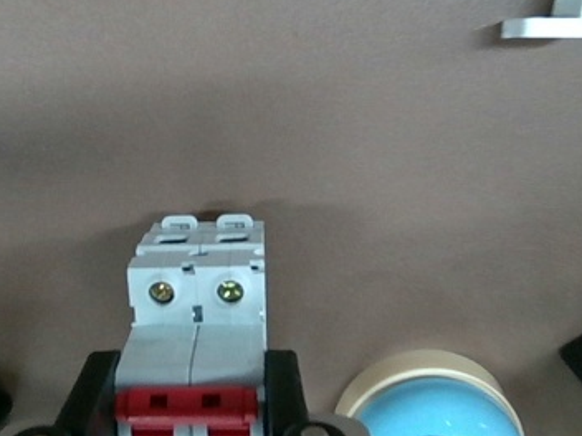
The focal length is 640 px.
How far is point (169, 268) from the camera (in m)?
0.16
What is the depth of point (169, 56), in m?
0.21
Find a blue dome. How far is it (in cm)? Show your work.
Position in the image: (437, 415)
Opposite edges: (346, 389), (523, 429)
Span in pixels = √((523 - 346)² + (429 - 389)²) = 181 px
Physical span ≈ 5.8 cm
Distance from the camera = focal length · physical span / span in pixels = 640 · 5.8 / 181 = 20.5 cm
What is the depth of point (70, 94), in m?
0.21
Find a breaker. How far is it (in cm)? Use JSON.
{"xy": [195, 293], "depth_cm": 16.3}
